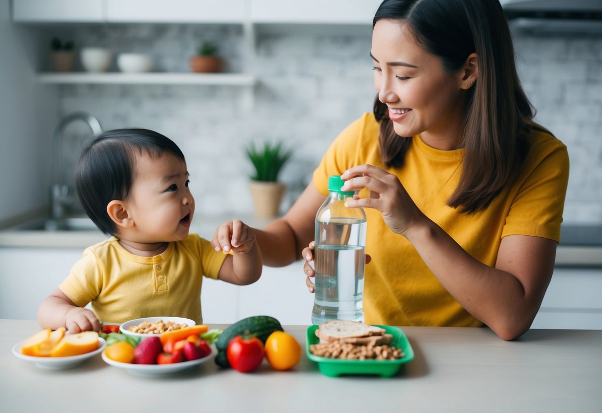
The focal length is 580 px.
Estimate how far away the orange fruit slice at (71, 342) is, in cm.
92.9
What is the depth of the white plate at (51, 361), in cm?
91.8
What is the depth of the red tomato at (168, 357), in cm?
88.3
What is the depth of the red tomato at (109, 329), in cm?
105.1
